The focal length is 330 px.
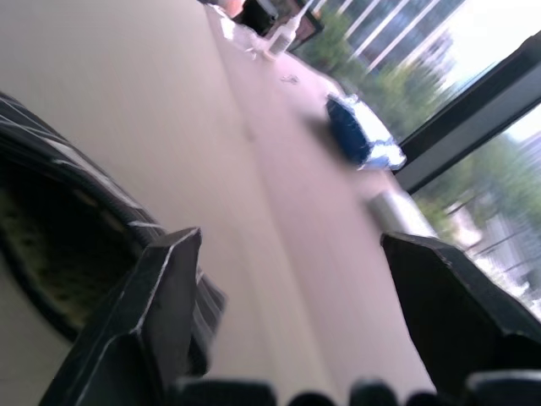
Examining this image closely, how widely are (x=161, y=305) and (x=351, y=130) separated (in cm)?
56.6

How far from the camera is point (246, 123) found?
437 mm

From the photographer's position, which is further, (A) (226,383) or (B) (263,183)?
(B) (263,183)

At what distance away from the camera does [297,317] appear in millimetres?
273

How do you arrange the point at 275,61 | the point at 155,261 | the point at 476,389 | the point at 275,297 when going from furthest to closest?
the point at 275,61
the point at 275,297
the point at 155,261
the point at 476,389

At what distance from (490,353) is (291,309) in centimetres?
22.3

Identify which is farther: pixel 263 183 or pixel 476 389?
pixel 263 183

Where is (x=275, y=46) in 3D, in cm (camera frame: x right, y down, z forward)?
(1.7, -32.4, 68.4)

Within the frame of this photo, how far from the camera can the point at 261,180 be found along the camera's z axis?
1.225 feet

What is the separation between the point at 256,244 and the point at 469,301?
0.239 metres

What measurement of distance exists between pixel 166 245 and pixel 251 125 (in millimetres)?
382

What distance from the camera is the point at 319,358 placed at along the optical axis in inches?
10.20

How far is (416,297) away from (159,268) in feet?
0.205

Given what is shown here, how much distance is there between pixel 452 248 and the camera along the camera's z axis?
77 mm

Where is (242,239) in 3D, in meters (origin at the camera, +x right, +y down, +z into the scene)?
(-0.021, 0.031, 0.287)

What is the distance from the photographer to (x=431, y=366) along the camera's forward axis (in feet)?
0.253

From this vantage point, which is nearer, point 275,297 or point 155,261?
point 155,261

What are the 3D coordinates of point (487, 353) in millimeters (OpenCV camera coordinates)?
(41, 28, 61)

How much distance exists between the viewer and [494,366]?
60mm

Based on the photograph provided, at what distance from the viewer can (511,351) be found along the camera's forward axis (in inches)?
2.29

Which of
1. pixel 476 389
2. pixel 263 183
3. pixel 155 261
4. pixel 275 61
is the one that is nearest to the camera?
pixel 476 389

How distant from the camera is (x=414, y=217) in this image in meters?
0.537

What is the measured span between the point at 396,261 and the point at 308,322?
0.200 meters
